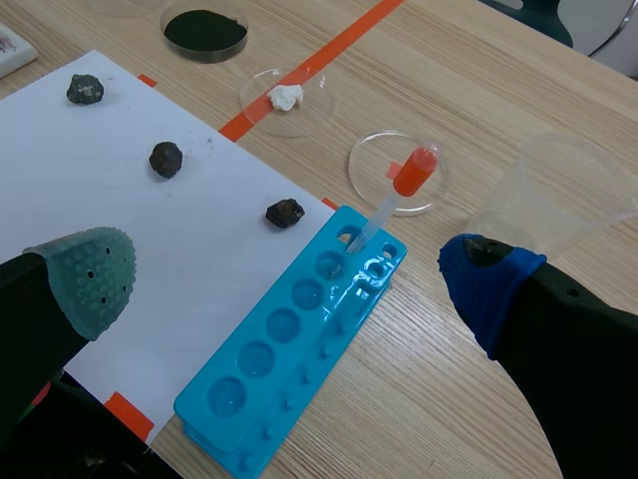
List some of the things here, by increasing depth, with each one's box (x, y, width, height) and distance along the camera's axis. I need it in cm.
1. plastic pipette: [346, 147, 91, 106], 16.5 cm
2. blue test tube rack: [174, 207, 233, 272], 19.1 cm
3. orange tape strip: [105, 392, 49, 49], 24.5 cm
4. clear plastic cup: [468, 134, 170, 123], 29.8 cm
5. dark rock: [266, 199, 39, 30], 30.2 cm
6. dark rock: [150, 142, 32, 37], 31.2 cm
7. white paper sheet: [0, 52, 332, 390], 32.9 cm
8. dark rock: [67, 75, 38, 30], 33.4 cm
9. orange tape strip: [387, 162, 15, 18], 35.8 cm
10. orange tape strip: [219, 0, 185, 142], 36.1 cm
11. clear petri dish: [348, 130, 100, 87], 36.1 cm
12. white powder clump: [267, 85, 36, 27], 36.6 cm
13. clear petri dish: [239, 68, 96, 70], 38.0 cm
14. clear petri dish: [160, 0, 88, 63], 39.6 cm
15. dark green powder: [164, 10, 83, 42], 40.4 cm

